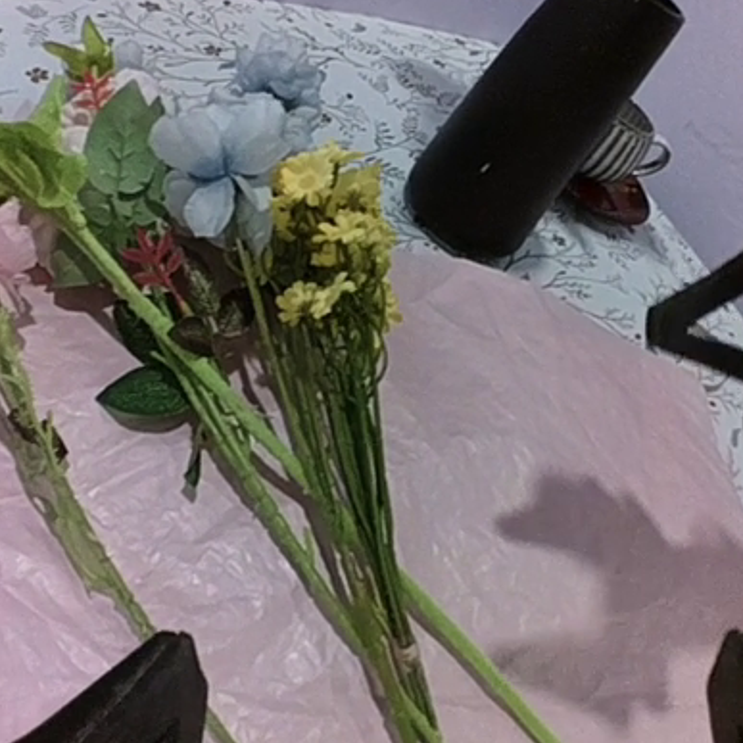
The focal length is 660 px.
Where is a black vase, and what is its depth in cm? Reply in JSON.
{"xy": [544, 102], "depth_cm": 36.9}
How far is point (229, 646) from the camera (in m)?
0.220
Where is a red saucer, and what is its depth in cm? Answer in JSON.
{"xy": [621, 202], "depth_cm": 60.9}
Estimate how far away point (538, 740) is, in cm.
25.5
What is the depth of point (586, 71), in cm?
35.3
